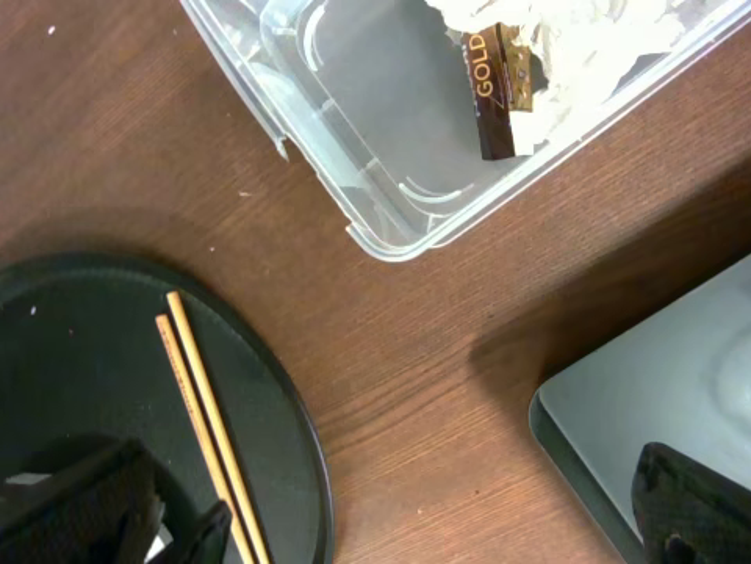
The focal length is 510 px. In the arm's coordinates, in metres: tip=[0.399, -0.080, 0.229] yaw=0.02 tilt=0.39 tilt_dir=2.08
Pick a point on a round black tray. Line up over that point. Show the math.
Round black tray: pixel (44, 381)
Spot straight below the gripper: (462, 305)
Gap right in the picture ≈ -0.320 m
Gap up in the picture ≈ -0.070 m
Picture right, in the arm's axes = (cos(yaw), sin(yaw)) = (cos(0.02), sin(0.02)) = (1.000, 0.020)
Picture up, in the arm's axes = (-sin(yaw), cos(yaw)) = (-0.020, 1.000)
Move = gap right * picture right + gap up * picture up = -0.320 * (1.000, 0.020) + (-0.070) * (-0.020, 1.000) = (-0.319, -0.076) m
New position = tip + move = (0.399, -0.080) + (-0.319, -0.076) = (0.080, -0.156) m
Length of the move = sqrt((-0.319)^2 + (-0.076)^2) = 0.328 m
Already lined up (within 0.02 m)? 0.328 >= 0.02, so no
